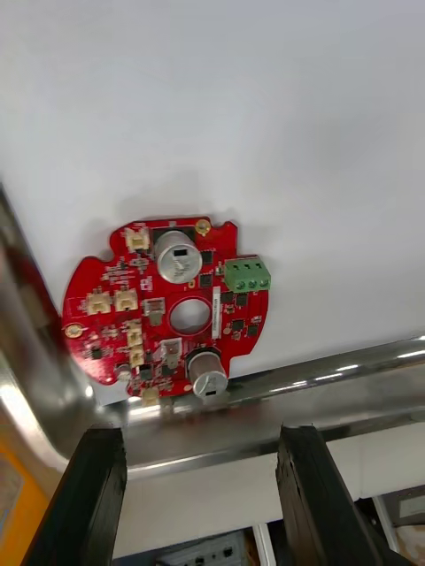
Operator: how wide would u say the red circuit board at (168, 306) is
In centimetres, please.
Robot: Probably around 9.0 centimetres.
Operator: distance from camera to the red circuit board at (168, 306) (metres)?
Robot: The depth is 0.150 metres.
